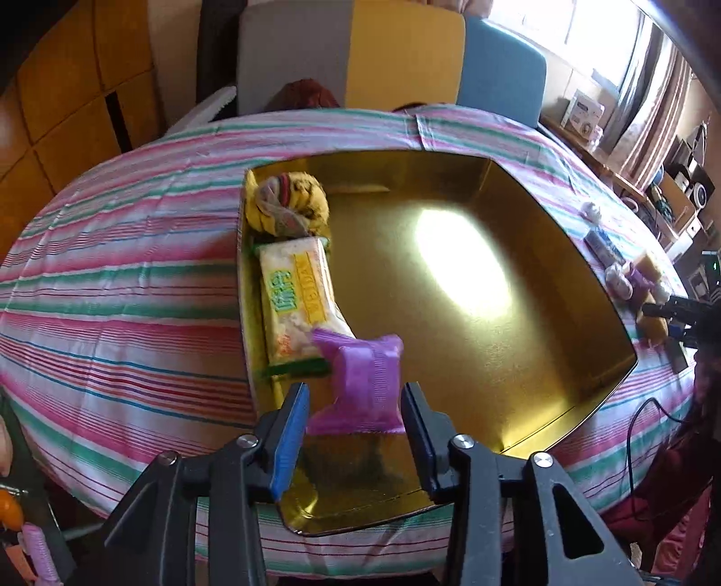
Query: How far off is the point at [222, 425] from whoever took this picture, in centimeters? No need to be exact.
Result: Maybe 15 centimeters.
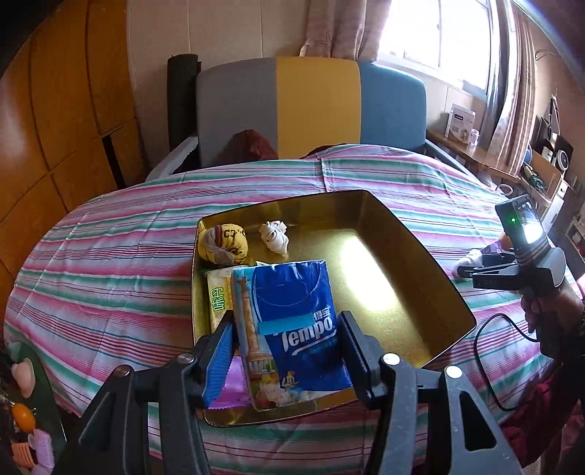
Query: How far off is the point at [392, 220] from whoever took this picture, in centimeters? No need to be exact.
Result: Maybe 30 centimeters.
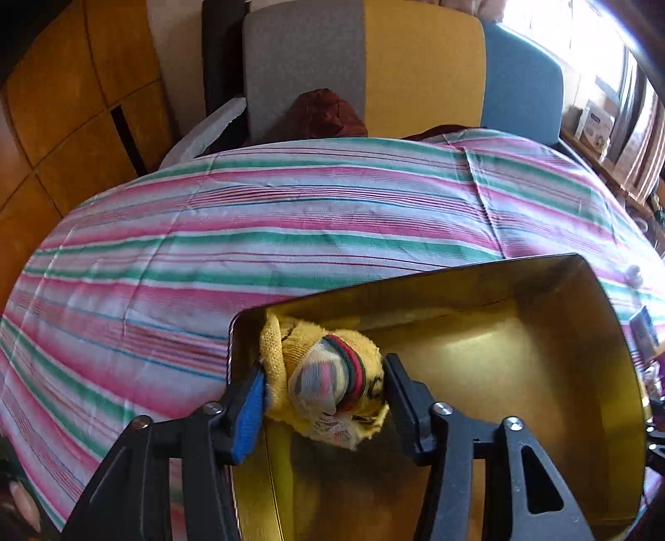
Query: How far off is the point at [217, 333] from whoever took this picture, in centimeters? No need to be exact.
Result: Maybe 18 centimeters.
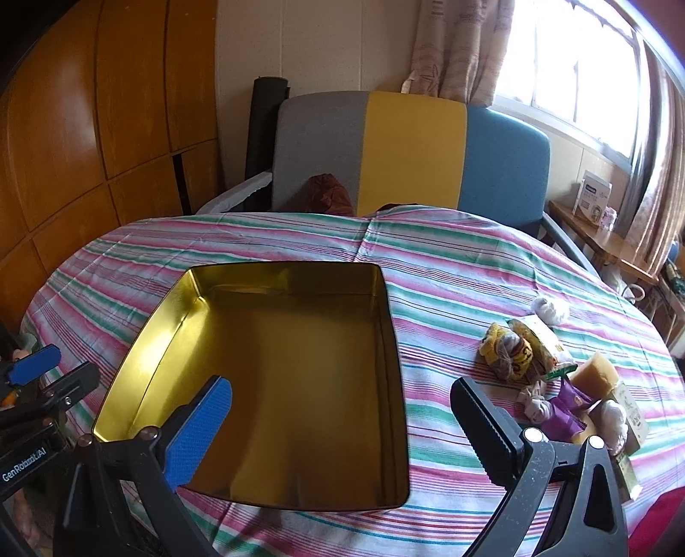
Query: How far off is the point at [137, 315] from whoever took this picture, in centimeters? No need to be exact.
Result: Maybe 33 centimeters.
